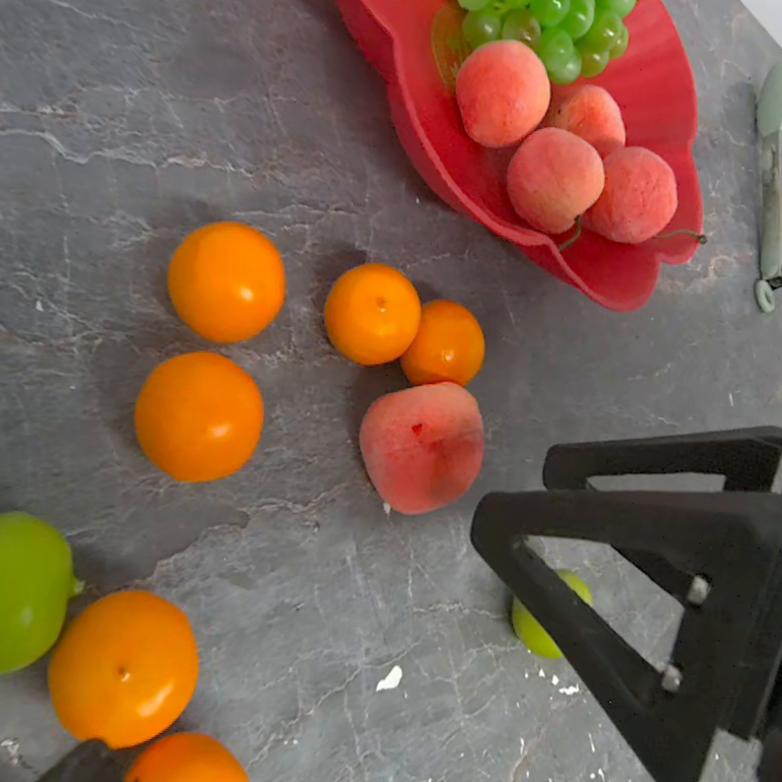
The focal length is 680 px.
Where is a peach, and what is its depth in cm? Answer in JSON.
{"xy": [424, 422], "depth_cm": 22.0}
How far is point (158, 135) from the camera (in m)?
0.213
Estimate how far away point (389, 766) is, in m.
0.224
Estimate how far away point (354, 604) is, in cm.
22.7
